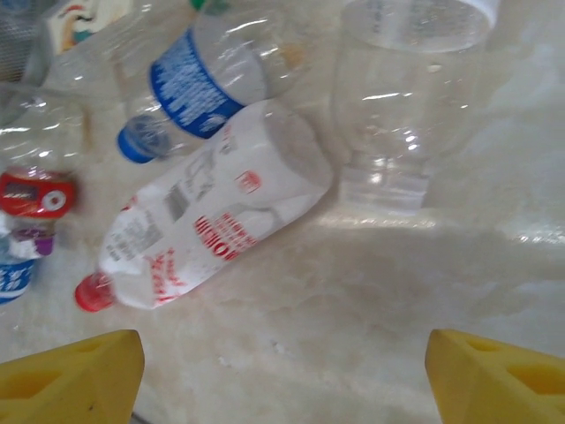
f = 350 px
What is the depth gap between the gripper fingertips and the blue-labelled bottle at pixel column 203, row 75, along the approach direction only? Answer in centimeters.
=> 12.7 centimeters
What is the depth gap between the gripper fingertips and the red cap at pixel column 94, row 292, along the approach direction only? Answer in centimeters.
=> 15.8 centimeters
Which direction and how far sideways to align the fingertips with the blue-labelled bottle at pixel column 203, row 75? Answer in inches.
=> 1.6 inches to the left
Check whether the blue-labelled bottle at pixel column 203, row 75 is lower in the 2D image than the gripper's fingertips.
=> no
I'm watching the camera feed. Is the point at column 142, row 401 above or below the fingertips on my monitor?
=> below
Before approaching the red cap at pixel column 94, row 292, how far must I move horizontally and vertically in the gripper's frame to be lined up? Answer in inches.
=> 6.1 inches to the left / 4.2 inches down
